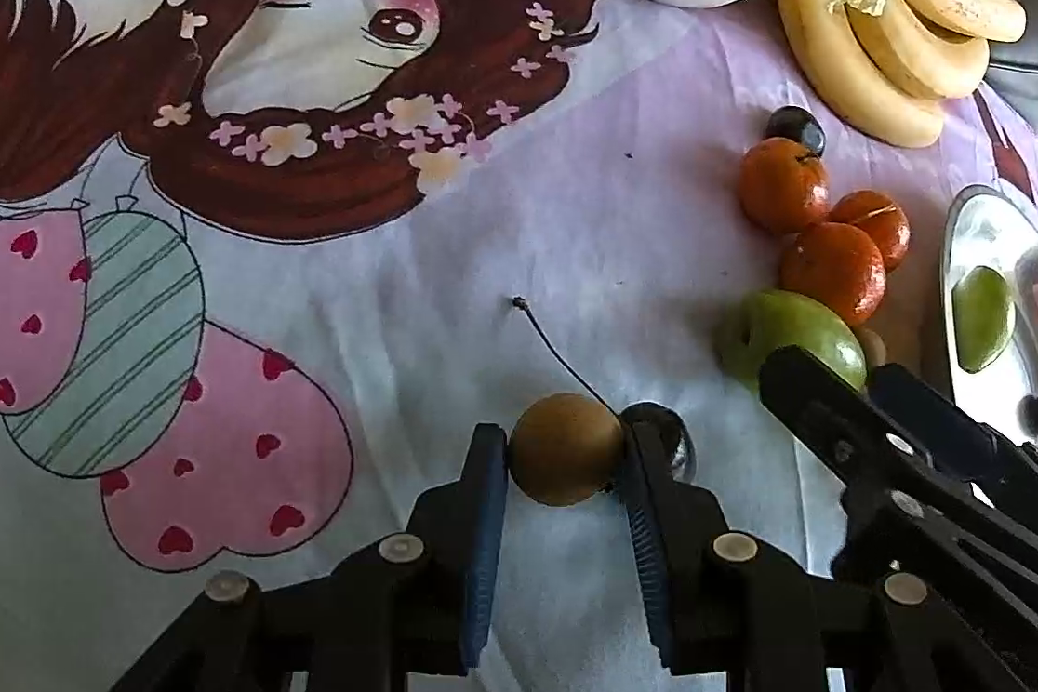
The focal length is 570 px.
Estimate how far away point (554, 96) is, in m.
0.194
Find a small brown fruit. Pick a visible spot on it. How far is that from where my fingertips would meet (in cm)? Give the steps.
Where the fingertips would meet: pixel (558, 444), depth ≈ 13.1 cm
Small brown fruit: pixel (569, 438), depth ≈ 11.5 cm
Forward = object depth - fingertip depth = 11.5 - 13.1 = -1.6 cm
Right of the fingertips ≈ 0.2 cm
Down from the fingertips ≈ -0.5 cm
Distance = √(forward² + right² + down²) = √((-1.6)² + 0.2² + (-0.5)²) = 1.7 cm
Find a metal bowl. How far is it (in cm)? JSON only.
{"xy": [988, 232], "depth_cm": 27.0}
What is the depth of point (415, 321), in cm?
15.0
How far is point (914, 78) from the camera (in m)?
0.246
